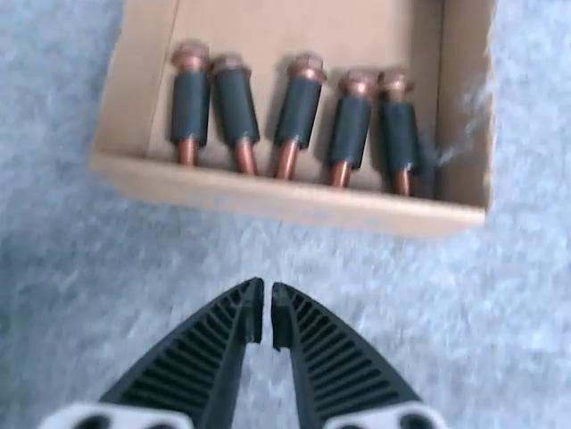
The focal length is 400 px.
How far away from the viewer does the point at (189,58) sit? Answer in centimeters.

From the lens, the point at (189,58) is about 20 centimeters away.

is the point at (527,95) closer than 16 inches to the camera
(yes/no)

Yes

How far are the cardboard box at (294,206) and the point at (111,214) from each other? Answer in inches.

distance from the cardboard box at (294,206) to the point at (111,214) is roughly 4 inches

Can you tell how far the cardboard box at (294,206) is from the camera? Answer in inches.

From where the picture was taken, the cardboard box at (294,206) is about 7 inches away.

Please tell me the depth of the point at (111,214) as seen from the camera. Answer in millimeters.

The z-distance from the camera to the point at (111,214) is 197 millimeters.

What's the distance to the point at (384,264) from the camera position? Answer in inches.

The distance from the camera to the point at (384,264) is 8 inches.

